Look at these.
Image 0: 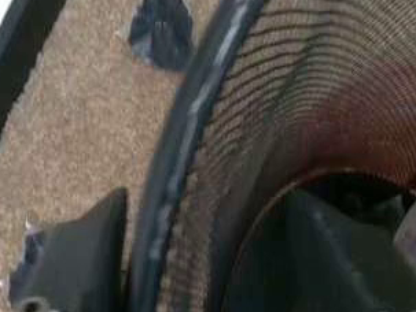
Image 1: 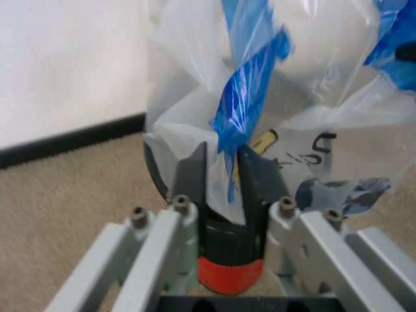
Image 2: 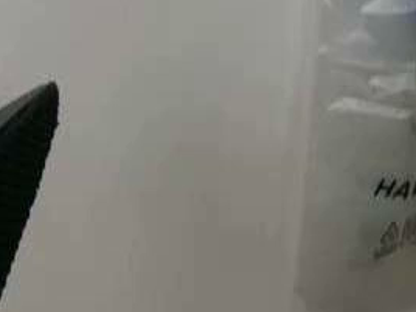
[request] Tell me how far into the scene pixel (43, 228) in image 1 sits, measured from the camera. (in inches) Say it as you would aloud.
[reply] Nineteen inches
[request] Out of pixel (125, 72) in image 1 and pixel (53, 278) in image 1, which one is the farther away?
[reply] Pixel (125, 72) in image 1
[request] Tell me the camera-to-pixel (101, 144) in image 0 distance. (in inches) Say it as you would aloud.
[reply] Fourteen inches
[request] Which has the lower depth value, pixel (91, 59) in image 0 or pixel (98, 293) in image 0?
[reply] Pixel (98, 293) in image 0
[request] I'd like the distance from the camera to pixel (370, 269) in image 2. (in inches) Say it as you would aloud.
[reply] Twenty inches
